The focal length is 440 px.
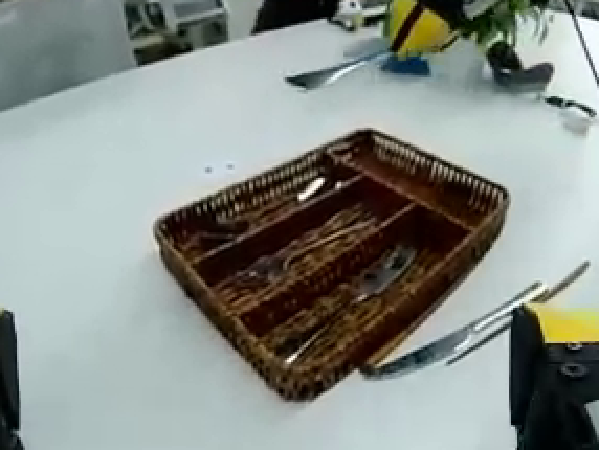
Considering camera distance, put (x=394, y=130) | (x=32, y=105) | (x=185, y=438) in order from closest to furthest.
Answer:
1. (x=185, y=438)
2. (x=394, y=130)
3. (x=32, y=105)

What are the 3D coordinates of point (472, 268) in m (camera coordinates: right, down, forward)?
(0.193, 0.056, 0.471)

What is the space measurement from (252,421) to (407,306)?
170mm

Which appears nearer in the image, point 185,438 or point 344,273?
point 185,438

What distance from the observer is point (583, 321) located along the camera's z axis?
9.6cm

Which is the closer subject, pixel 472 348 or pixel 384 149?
pixel 472 348

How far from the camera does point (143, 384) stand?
36.3 cm

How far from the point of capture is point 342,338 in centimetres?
40.6

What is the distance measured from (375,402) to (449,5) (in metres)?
0.325

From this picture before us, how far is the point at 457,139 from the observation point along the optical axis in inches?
27.91

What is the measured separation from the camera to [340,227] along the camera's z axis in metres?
0.531

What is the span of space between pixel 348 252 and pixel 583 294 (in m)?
0.278

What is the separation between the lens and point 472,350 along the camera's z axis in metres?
0.388

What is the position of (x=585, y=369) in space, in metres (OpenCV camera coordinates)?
(0.062, 0.035, 0.078)

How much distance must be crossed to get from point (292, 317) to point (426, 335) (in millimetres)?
131

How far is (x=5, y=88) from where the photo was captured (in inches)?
34.92

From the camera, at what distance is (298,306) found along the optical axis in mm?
431

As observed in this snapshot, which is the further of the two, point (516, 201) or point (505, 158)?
point (505, 158)

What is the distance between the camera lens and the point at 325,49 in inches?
44.46

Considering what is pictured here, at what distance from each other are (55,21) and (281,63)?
2.002 feet

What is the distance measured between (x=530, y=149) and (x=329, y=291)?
46.1 cm

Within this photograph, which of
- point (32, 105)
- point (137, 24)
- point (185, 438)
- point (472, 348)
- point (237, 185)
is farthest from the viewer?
point (137, 24)

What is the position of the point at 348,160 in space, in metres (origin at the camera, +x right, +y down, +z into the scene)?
(0.073, -0.093, 0.640)
